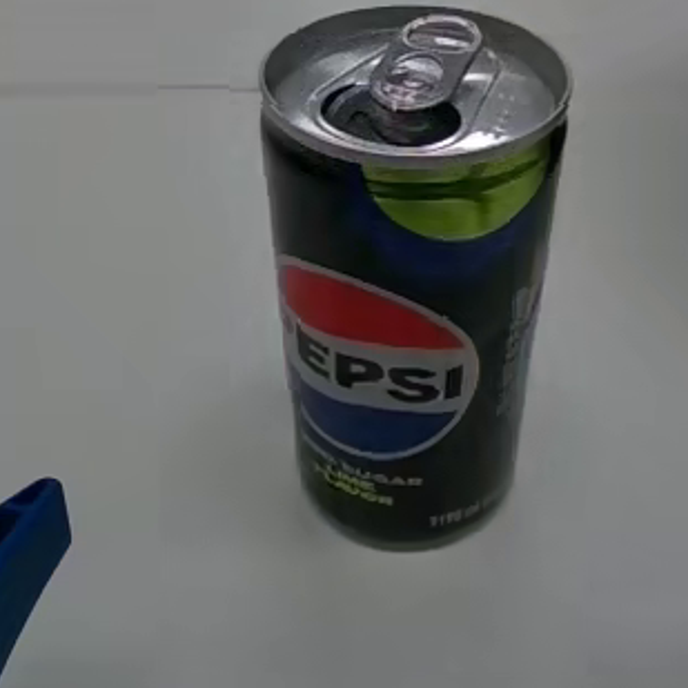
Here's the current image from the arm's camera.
Question: Looking at the dark can at (x=417, y=274), how wide is it? [metres] Roughly is fine.
Answer: roughly 0.05 metres

Question: What's the camera's distance to the dark can at (x=417, y=274)? [metres] Roughly is fine.
Answer: roughly 0.14 metres

Question: How long is it, the dark can at (x=417, y=274)? [metres] Roughly is fine.
Answer: roughly 0.11 metres

